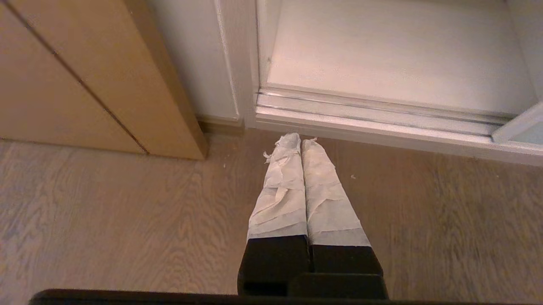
Input: From the spot at (377, 221), how far is the wooden floor at (127, 220) in millimeters?
Output: 637 millimeters
Input: From the camera, how far is the wooden floor at (127, 220) in millimeters?
Output: 693 millimeters
Input: checking depth order, the spot at (119, 26) or the spot at (348, 42) nearer the camera?
Output: The spot at (119, 26)
Input: Compared with the spot at (415, 213), is the spot at (398, 18) closer to the camera? Write 1 for yes and 0 for no.
Output: 0
Input: Length of the straight line joining the spot at (119, 26) and the spot at (415, 213) in millimeters?
Output: 748 millimeters
Input: Range to the spot at (147, 271) in millimeters?
Output: 647 millimeters
Input: Tell me the distance from the camera to the spot at (390, 82). (Unit: millimeters)
Output: 790 millimeters
